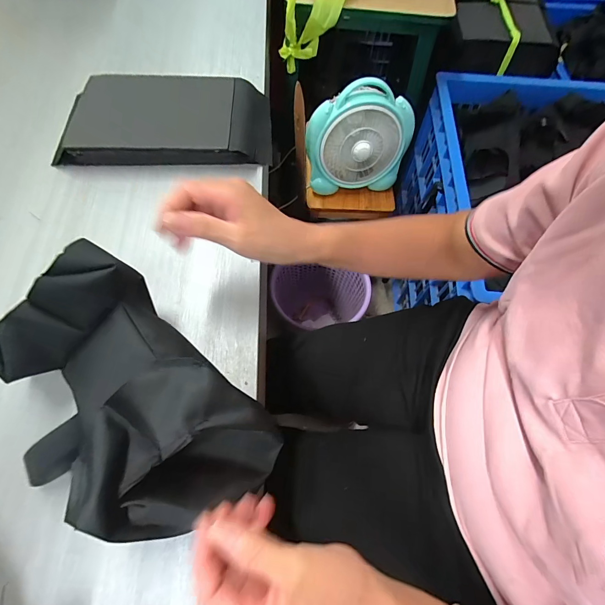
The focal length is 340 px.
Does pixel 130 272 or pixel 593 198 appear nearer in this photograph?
pixel 593 198

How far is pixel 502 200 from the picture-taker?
327mm

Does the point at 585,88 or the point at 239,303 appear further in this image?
the point at 585,88

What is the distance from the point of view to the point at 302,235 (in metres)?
0.32

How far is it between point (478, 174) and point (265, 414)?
2.519 ft

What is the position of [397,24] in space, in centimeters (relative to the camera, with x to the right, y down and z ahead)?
(18.6, -54.8, 66.9)

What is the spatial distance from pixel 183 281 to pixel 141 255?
7.0 centimetres

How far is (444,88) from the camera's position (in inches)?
32.56

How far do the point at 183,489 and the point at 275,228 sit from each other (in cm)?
24.4

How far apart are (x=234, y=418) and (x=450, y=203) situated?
2.127 ft

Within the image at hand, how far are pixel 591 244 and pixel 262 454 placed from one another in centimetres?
31.5

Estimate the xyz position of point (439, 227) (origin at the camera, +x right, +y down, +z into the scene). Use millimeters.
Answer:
(158, -87, 392)

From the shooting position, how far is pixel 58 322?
0.969 ft

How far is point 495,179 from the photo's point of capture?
31.15 inches

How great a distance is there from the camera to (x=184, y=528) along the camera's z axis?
278 mm

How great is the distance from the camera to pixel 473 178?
800 mm

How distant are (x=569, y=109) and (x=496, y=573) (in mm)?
970

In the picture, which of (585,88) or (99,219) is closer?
(99,219)

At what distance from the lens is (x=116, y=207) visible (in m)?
0.46

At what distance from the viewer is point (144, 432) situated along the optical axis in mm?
268

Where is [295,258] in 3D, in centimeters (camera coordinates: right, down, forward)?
(-0.6, -4.3, 33.0)

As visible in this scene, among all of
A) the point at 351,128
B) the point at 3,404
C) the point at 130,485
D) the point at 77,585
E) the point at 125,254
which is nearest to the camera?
the point at 130,485

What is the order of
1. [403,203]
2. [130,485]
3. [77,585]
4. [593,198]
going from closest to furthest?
[593,198]
[130,485]
[77,585]
[403,203]
